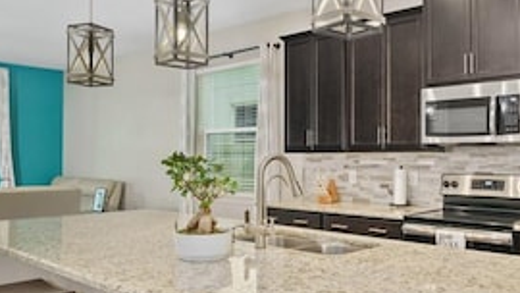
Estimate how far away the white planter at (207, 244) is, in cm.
184.4
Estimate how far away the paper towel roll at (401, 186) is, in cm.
416.8
